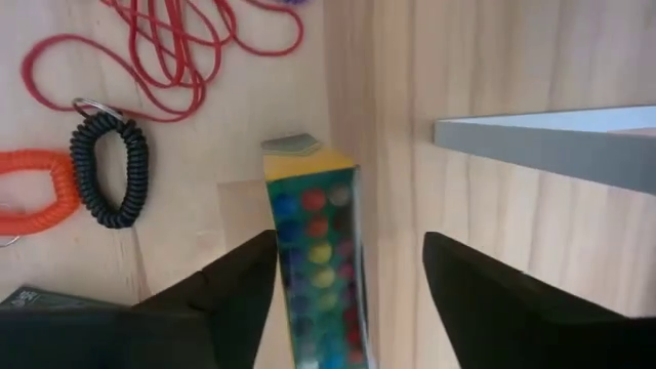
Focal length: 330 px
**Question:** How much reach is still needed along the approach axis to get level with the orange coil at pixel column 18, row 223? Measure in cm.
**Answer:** 4.9

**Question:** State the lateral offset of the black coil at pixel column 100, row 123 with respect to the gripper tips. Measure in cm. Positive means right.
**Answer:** -11.6

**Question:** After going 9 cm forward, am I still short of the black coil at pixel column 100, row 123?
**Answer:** No

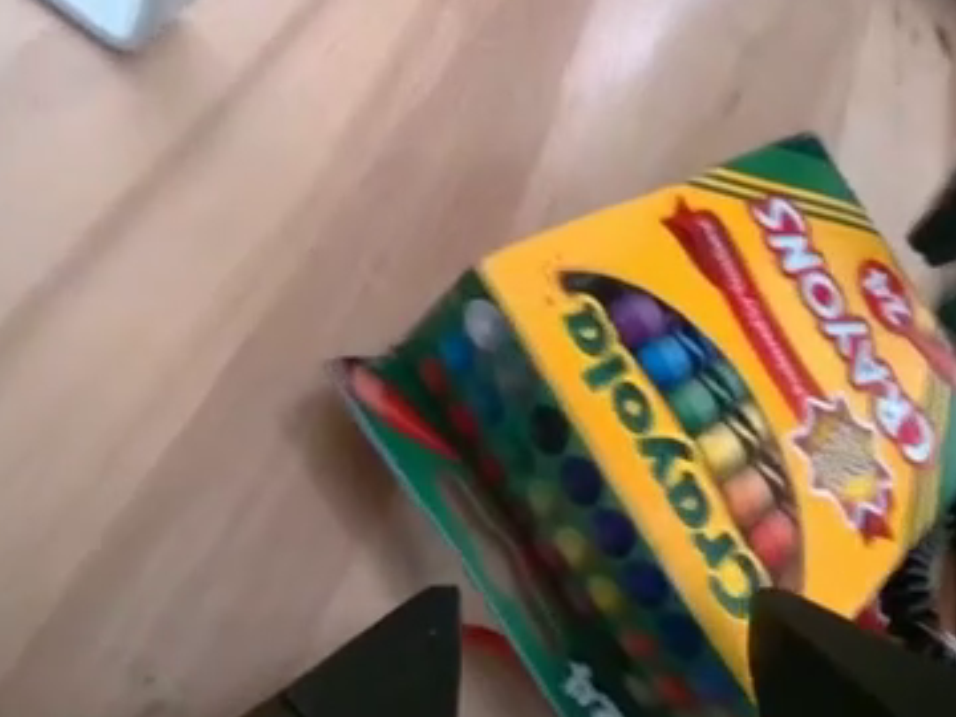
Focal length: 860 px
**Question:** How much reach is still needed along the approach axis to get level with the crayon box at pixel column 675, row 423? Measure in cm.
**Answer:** 1.8

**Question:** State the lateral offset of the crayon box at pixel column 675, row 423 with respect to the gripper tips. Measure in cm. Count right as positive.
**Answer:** +1.0

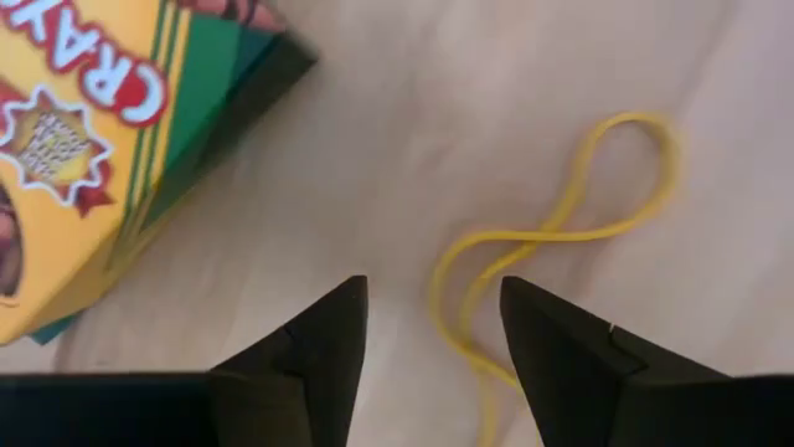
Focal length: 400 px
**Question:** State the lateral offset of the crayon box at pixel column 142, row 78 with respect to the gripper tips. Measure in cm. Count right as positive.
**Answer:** -6.0

